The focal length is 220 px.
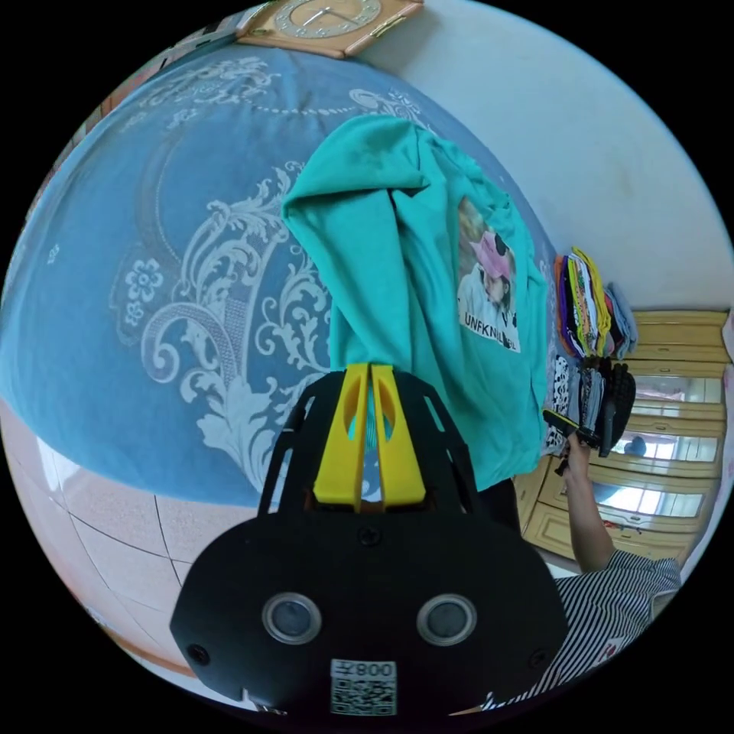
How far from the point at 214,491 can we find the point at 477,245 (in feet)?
2.786

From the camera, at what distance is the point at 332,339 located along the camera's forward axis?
1.035 ft

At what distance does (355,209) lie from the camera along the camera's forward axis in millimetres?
301

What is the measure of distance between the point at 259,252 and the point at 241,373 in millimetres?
176

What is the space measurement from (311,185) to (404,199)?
0.176 m

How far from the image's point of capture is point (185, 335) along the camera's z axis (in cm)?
21.7

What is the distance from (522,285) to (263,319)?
3.013 ft

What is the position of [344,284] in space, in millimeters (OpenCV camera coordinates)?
(-34, -124, 284)

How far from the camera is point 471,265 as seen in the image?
0.525 m

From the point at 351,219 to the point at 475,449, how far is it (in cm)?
58.9

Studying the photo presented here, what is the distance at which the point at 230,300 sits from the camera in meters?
0.247

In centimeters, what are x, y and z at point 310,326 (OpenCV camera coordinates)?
(-8.7, -6.9, 30.8)

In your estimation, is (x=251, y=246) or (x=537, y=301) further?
(x=537, y=301)

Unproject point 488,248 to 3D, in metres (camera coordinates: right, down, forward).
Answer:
(0.402, -0.418, 0.586)

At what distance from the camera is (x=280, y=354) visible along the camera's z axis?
0.941ft

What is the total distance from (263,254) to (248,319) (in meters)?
0.099

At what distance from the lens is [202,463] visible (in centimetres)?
22.5

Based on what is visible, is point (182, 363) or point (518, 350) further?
point (518, 350)

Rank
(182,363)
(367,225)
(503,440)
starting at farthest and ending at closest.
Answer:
(503,440)
(367,225)
(182,363)

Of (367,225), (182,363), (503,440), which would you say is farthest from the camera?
(503,440)

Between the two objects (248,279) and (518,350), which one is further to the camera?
(518,350)

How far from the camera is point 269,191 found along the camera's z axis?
0.840 ft

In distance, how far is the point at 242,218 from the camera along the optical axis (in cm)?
24.2
